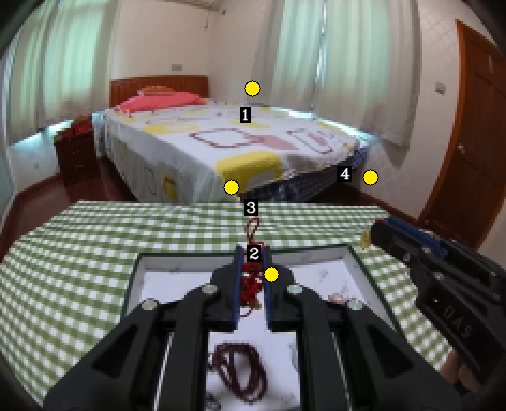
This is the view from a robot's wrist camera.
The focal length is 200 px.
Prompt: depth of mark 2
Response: 3.5in

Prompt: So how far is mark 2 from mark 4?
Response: 67.7in

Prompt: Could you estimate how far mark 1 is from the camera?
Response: 73.1in

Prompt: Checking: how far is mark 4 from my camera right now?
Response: 57.4in

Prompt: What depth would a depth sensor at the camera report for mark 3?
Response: 17.8in

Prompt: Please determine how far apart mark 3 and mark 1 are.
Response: 73.2in

